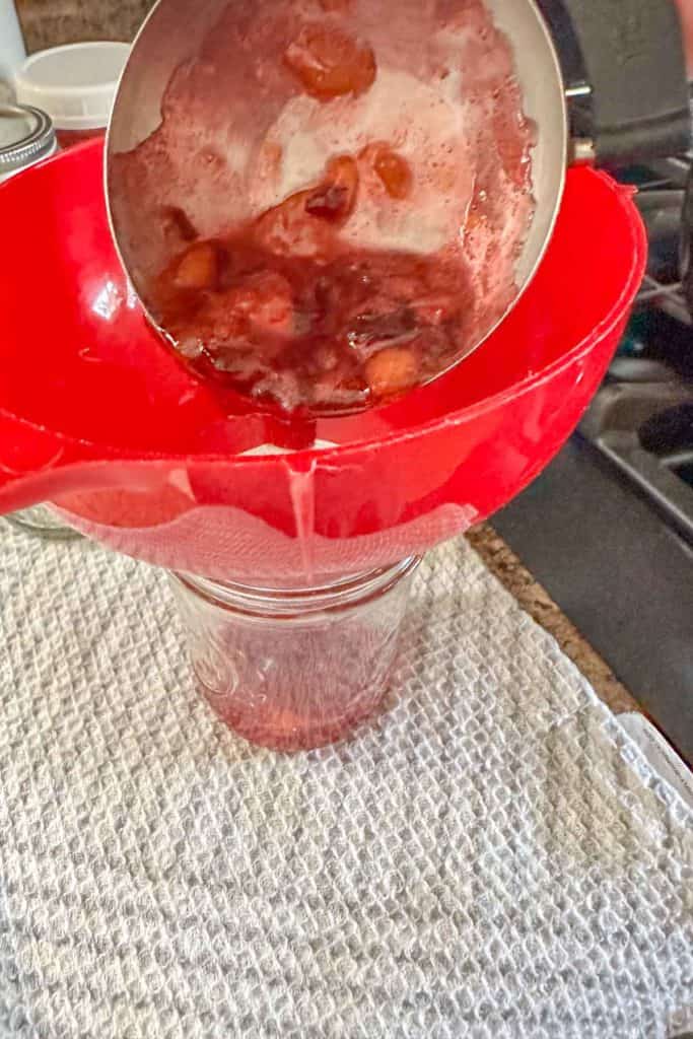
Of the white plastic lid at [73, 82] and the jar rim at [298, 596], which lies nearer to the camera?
The jar rim
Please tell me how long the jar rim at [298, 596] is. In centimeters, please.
9.7 cm
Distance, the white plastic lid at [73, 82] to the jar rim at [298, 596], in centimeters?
35.6 cm
